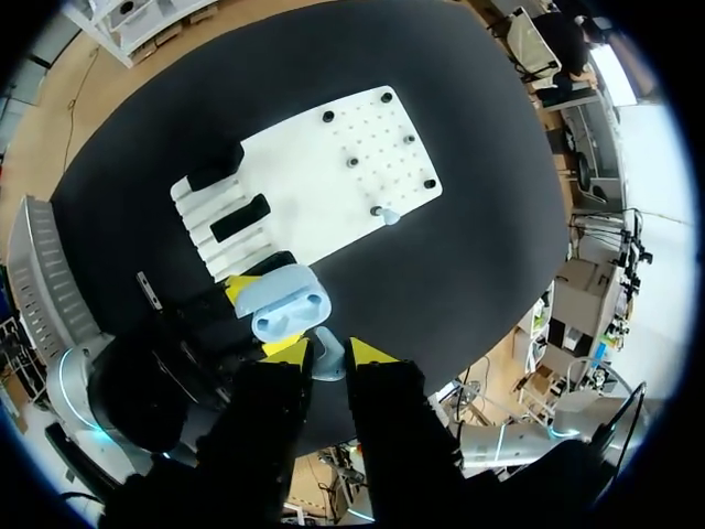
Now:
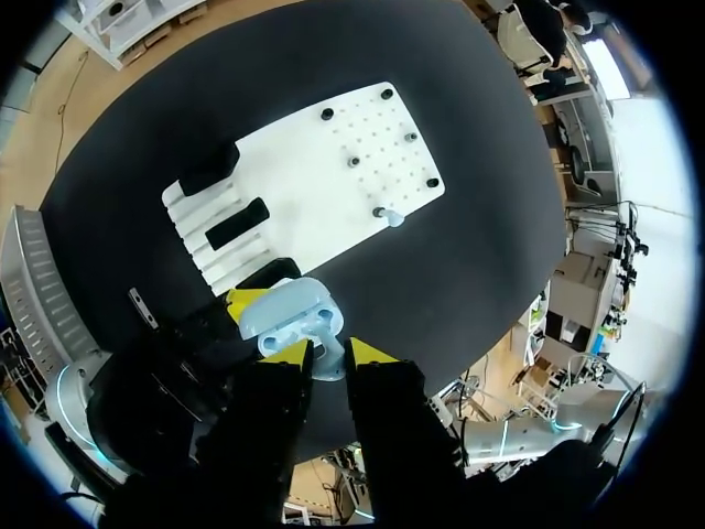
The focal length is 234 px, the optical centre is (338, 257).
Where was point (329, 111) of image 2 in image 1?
[330, 114]
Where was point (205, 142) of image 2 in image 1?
[213, 141]
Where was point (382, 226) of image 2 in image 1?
[379, 224]
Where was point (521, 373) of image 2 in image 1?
[522, 380]
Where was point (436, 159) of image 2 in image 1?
[434, 160]
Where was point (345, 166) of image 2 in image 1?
[344, 167]
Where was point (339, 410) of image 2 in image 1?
[334, 405]
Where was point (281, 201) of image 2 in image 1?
[283, 198]
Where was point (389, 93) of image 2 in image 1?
[389, 96]
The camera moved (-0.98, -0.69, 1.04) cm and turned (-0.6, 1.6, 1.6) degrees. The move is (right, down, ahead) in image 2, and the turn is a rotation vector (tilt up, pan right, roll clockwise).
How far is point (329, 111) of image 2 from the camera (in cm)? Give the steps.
In image 1: (330, 114)
Lens distortion: too large to triangulate
Depth by eye ≈ 20.5 cm
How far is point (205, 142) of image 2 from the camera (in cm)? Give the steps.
In image 1: (213, 141)
Lens distortion: too large to triangulate
Depth by eye ≈ 19.7 cm
